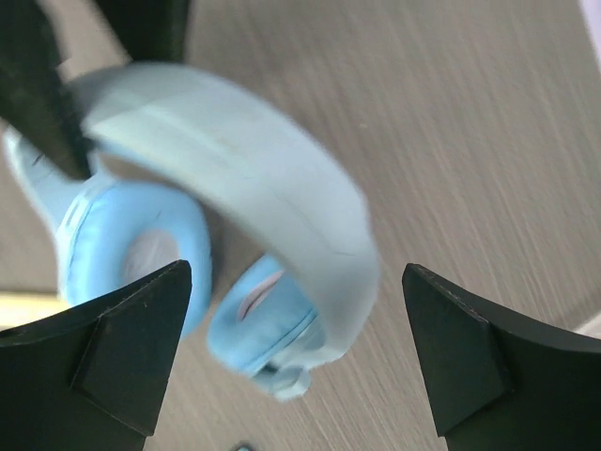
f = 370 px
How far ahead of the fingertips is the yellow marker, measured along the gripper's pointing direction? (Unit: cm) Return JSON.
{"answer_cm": 3.8}
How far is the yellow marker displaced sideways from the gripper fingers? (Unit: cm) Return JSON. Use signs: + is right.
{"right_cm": -19.8}
